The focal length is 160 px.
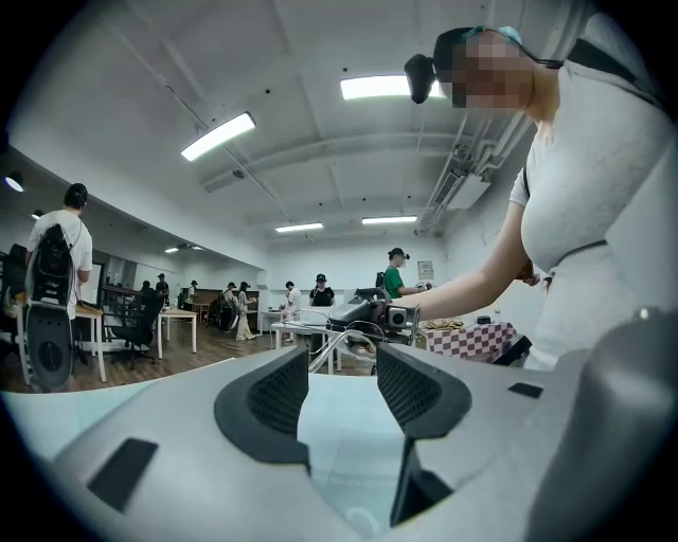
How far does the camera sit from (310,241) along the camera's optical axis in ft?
16.526

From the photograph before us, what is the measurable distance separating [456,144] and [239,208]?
4661 mm

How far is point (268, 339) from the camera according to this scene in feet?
12.894

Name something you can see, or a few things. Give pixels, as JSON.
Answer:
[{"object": "glasses wire", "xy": [331, 346]}]

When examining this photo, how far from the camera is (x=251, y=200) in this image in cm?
335.8

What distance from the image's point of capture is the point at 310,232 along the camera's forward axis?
479.6cm

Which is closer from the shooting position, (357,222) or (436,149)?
(436,149)

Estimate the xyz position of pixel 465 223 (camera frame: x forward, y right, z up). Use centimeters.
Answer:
(328.8, 303.8, 108.1)

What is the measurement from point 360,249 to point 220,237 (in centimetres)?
376.2

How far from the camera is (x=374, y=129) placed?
77.40 inches

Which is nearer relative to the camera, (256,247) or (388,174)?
(388,174)

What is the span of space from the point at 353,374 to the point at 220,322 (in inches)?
167.48

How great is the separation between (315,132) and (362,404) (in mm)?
3061

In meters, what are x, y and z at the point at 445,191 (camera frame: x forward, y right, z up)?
(2.457, 1.888, 1.402)

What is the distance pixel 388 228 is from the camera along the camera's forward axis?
4.472 m

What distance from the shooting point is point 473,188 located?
7.446ft

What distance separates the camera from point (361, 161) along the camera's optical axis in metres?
2.562

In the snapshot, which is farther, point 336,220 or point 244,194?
point 336,220
